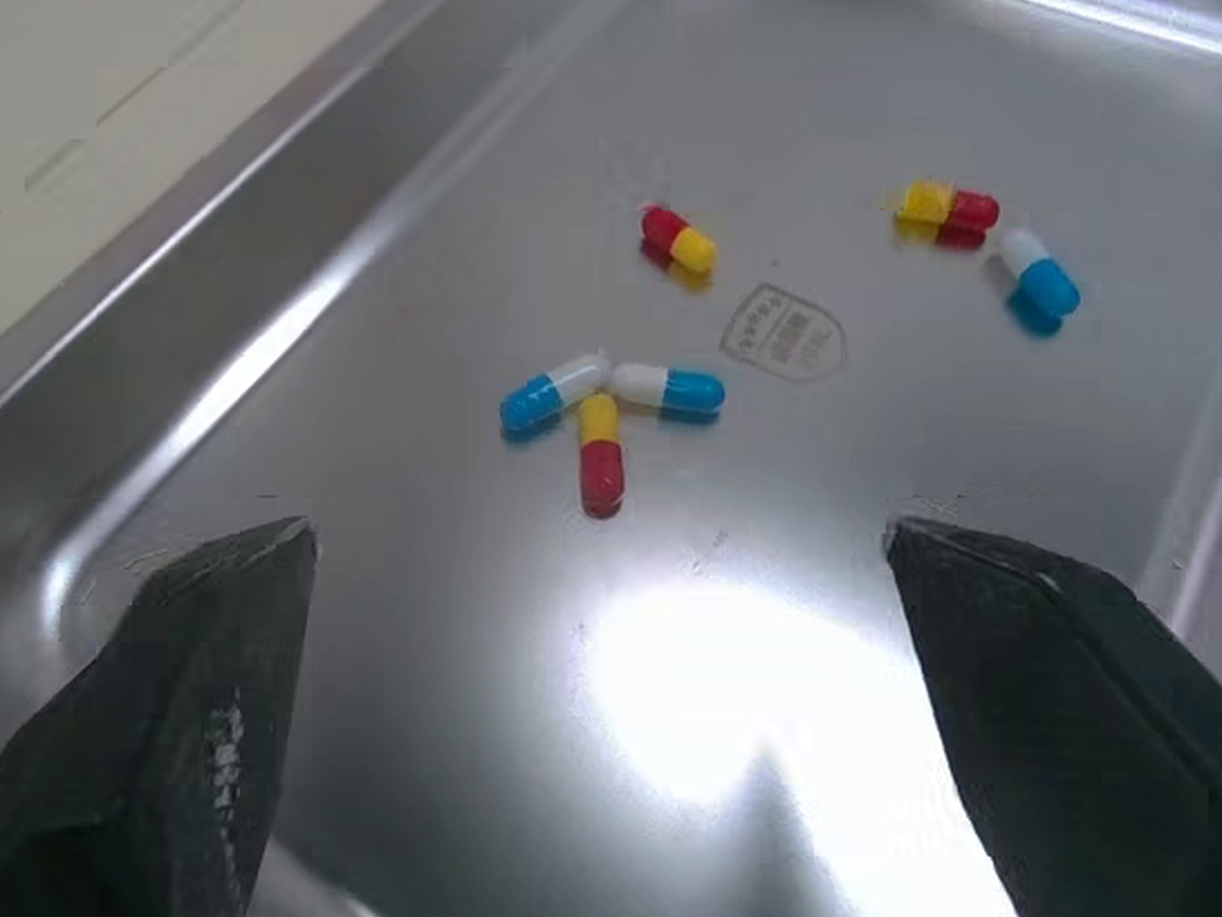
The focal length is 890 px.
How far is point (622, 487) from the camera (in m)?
0.154
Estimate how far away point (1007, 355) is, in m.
0.167
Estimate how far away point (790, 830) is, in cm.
12.6
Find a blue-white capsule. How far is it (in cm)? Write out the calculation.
Position in the image: (559, 388)
Opposite edges: (502, 418), (608, 364)
Size in the image = √((608 − 502)² + (418 − 364)²) = 119 px
Actual size ≈ 2.2 cm
Depth = focal length × actual size ÷ size in the image = 890 × 2.2 ÷ 119 = 16.5 cm
